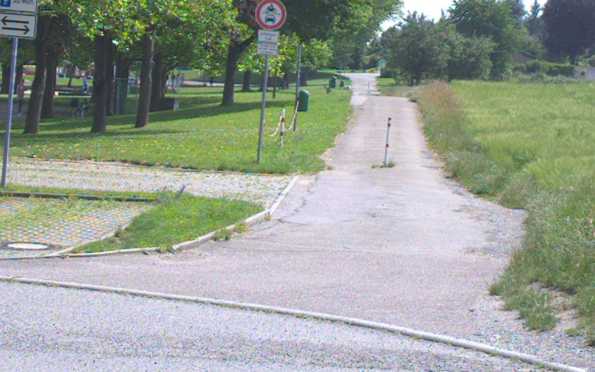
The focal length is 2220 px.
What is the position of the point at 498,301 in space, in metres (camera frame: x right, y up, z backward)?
(1.72, -0.98, -19.12)

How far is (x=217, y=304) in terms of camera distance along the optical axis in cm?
1837

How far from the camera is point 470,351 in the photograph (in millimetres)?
15068

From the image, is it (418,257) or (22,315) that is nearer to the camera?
(22,315)

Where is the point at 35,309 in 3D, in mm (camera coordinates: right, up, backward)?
(-2098, -981, -17748)

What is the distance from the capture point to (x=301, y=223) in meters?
28.8

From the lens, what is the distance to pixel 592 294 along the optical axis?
738 inches

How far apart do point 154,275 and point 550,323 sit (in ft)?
18.4

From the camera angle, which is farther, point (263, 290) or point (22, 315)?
point (263, 290)

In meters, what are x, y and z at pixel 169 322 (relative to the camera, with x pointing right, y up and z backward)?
(-0.97, -1.03, -16.81)

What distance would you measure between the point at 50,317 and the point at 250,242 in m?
9.10

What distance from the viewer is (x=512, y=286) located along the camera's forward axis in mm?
19688

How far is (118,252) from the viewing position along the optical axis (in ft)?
78.5

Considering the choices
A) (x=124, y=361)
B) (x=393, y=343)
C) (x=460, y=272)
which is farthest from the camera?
(x=460, y=272)

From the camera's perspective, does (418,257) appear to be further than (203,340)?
Yes

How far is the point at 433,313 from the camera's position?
17.5 m

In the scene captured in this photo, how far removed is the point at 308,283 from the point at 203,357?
20.2 ft

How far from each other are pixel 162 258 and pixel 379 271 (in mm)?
2879

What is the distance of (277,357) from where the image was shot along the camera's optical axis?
1442 centimetres

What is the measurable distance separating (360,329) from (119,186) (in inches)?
695

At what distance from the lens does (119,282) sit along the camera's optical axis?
20.1 meters

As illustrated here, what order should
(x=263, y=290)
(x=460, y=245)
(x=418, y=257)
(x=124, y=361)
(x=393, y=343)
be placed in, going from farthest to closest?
(x=460, y=245) > (x=418, y=257) > (x=263, y=290) > (x=393, y=343) > (x=124, y=361)

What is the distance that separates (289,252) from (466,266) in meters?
2.94
